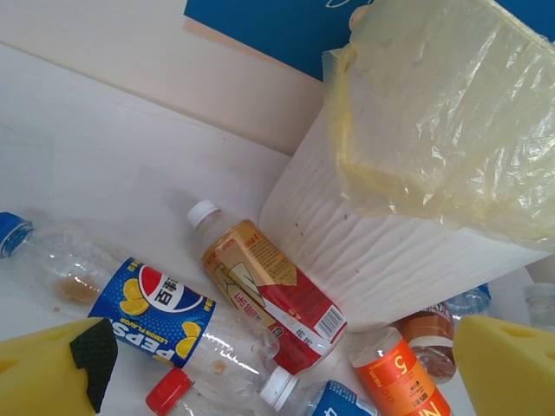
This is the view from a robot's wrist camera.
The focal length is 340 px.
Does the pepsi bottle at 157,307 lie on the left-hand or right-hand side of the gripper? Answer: Left.
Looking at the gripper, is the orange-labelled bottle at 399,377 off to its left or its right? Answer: Right.
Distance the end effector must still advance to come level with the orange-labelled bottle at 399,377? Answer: Roughly 143 mm.
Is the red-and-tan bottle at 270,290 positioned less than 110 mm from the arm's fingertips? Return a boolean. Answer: False
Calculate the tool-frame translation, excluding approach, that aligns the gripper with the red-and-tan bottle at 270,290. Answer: Left: 10 mm / down: 120 mm.
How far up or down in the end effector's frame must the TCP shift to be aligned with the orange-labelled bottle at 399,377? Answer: Down: 202 mm.
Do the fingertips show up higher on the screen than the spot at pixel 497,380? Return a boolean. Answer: True.
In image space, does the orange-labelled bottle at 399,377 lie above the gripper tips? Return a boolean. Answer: False.
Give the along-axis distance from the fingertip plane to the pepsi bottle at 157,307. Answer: Roughly 117 mm.
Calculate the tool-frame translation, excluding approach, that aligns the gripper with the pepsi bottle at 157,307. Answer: Left: 88 mm / down: 97 mm.
